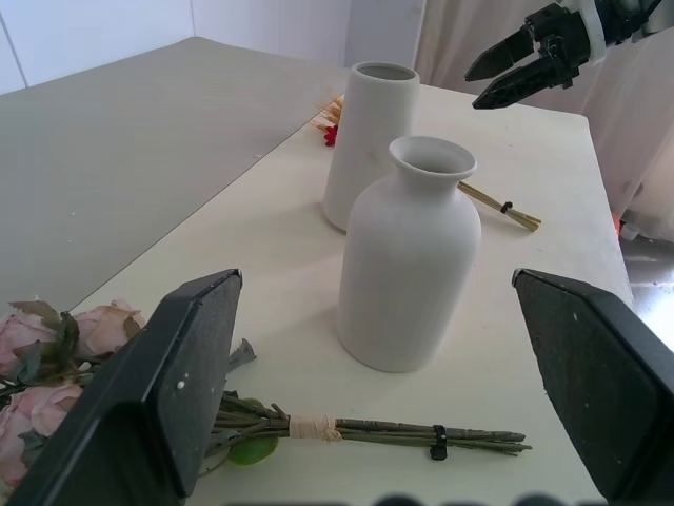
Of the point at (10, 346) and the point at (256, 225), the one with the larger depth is the point at (256, 225).
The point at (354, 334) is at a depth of 10 inches.
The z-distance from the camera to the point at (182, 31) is 34 inches.
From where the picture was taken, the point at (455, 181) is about 8 inches away.
